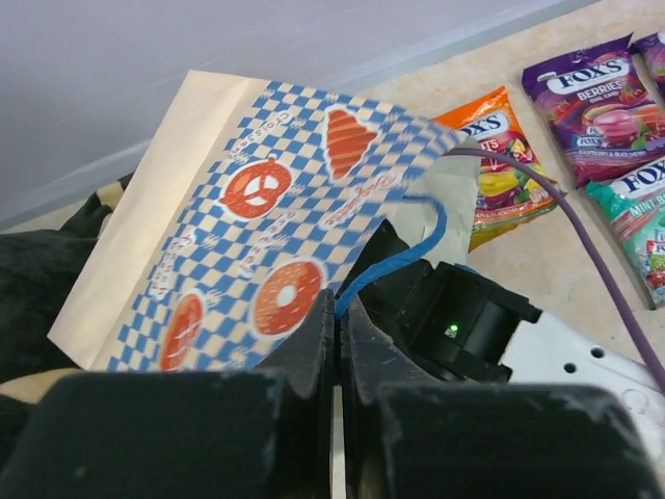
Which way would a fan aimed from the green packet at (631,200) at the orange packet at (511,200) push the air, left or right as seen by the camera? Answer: left
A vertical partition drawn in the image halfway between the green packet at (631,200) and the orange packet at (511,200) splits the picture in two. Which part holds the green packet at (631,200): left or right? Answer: right
